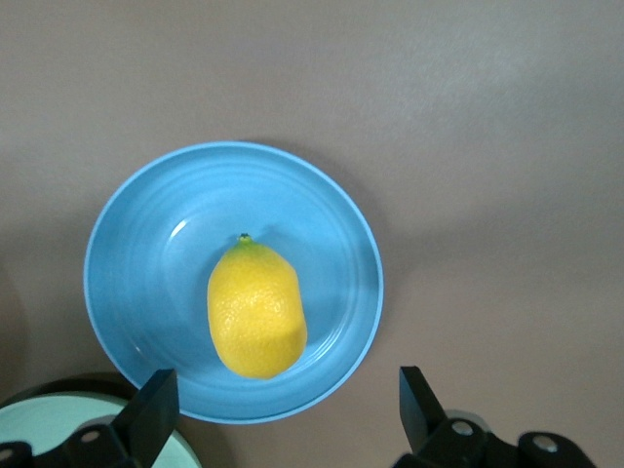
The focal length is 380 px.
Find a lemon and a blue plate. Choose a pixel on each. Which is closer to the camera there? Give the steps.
Lemon: at (256, 310), depth ≈ 21.2 cm
Blue plate: at (147, 264), depth ≈ 25.3 cm
Depths: 21.2 < 25.3
Closer: lemon
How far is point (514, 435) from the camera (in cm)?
30.2
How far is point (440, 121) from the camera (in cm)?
25.3
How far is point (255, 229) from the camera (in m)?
0.254
